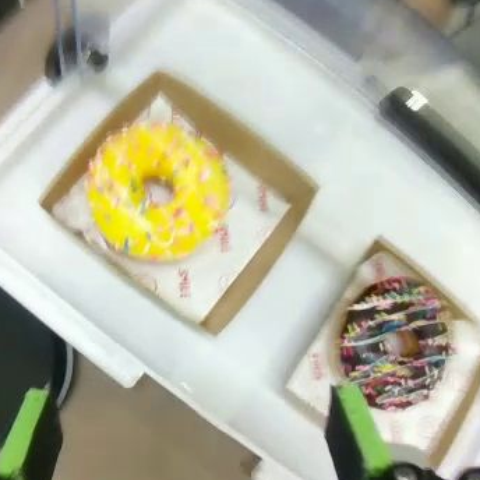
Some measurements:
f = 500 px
Moving the yellow donut away from the photo's centre by pulling: which side is the puller on, right or left? left
Cutting the print down the middle and keeping only the left piece, would you still have most of the yellow donut? yes
